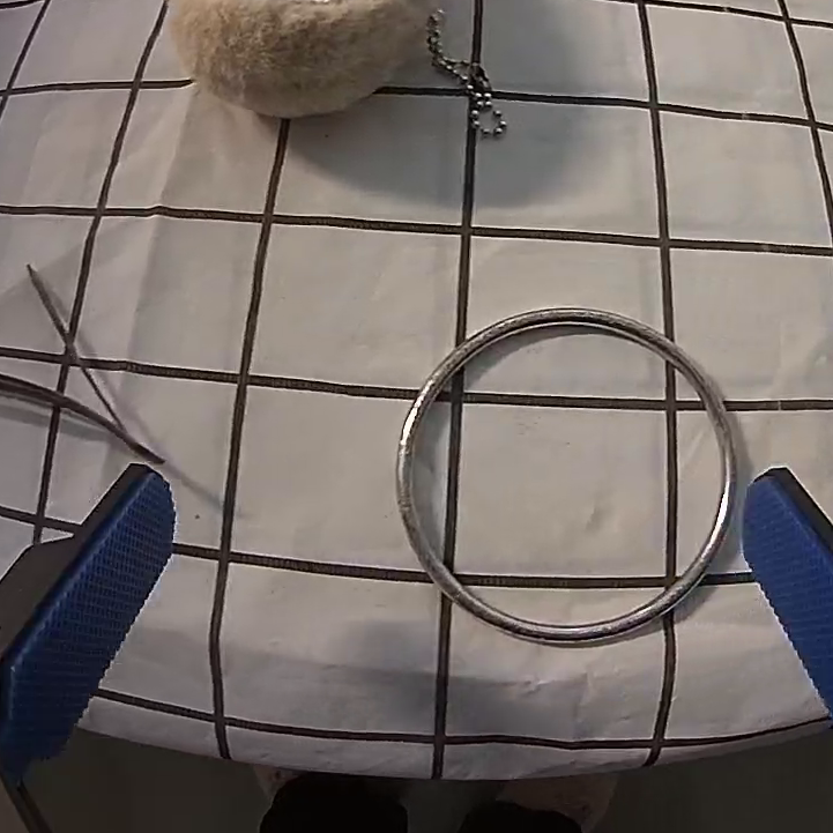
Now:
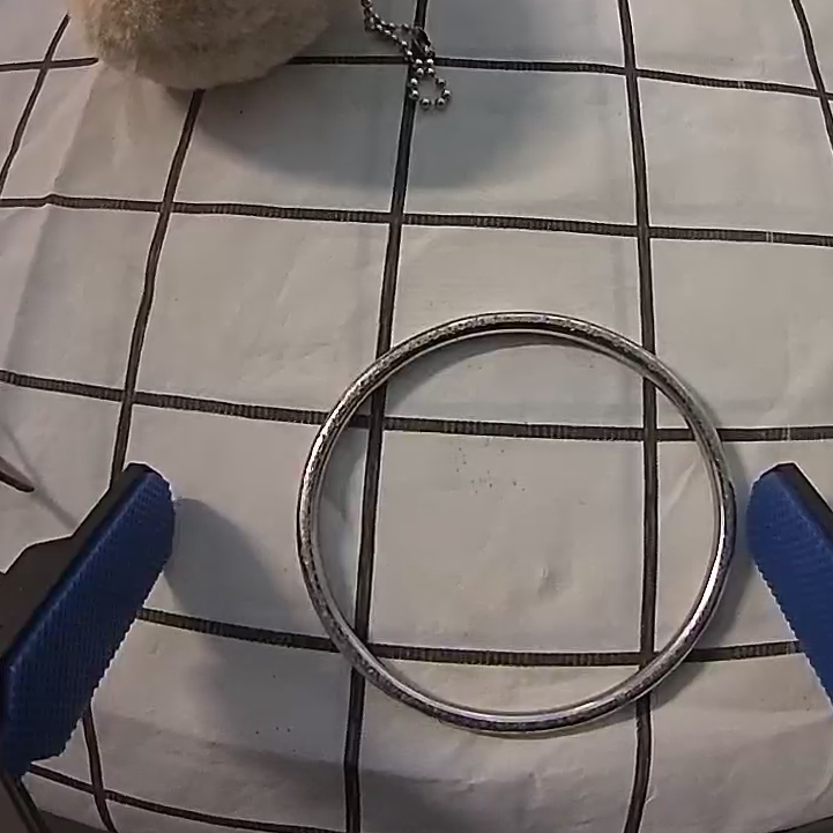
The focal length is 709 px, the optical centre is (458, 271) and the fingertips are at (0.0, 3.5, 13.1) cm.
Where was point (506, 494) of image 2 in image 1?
[561, 452]
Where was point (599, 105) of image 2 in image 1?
[628, 136]
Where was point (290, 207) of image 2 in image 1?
[377, 220]
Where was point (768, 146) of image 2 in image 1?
[767, 170]
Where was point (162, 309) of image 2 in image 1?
[270, 306]
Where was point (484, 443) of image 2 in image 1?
[542, 411]
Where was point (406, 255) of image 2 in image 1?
[475, 262]
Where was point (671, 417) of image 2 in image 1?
[688, 392]
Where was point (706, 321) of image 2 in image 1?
[715, 316]
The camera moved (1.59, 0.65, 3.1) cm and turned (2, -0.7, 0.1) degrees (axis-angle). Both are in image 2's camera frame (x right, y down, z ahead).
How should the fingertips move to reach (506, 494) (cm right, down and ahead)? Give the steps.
Match in image 1: (561, 452)
Lens distortion: small
Without the rotation = (561, 452) rotated by (-2, 0.7, -0.1) degrees = (571, 479)
Disparity in x = 571 - 506 = 65 px
Pixels from centre = 571 - 458 = 113 px
Depth = (focal length * move right - pixels from centre * move ahead) / disparity = (709 * 1.59 - 113 * 3.1) / 65 = (1127.31 - 350.3) / 65 = 777.01 / 65 = 12.0 cm
Right of the camera ≈ 0.9 cm
Down from the camera ≈ 3.9 cm
From the fingertips = (right, down, depth) - fingertips = (0.9, 3.9, 12.0) - (0.0, 3.5, 13.1) = (0.9, 0.4, -1.1) cm
Between the fingers? yes
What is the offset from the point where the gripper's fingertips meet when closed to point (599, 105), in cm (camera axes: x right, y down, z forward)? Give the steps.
Match in image 1: (628, 136)
Lens distortion: small
Without the rotation = (628, 136) rotated by (-2, 0.7, -0.1) degrees = (636, 161)
Disparity in y = 161 - 105 = 56 px
Pixels from centre = 161 - 271 = -110 px
Depth = (focal length * move down - pixels from centre * move ahead) / disparity = (709 * 0.65 - (-110) * 3.1) / 56 = (460.85 - (-341)) / 56 = 801.85 / 56 = 14.3 cm
Right of the camera = (x - centre x) * depth / focal length = (599 - 458) * 14.3 / 709 = 2.8 cm
Down from the camera = (y - centre y) * depth / focal length = (105 - 271) * 14.3 / 709 = -3.3 cm
From the fingertips = (right, down, depth) - fingertips = (2.8, -3.3, 14.3) - (0.0, 3.5, 13.1) = (2.8, -6.8, 1.2) cm
Between the fingers? no
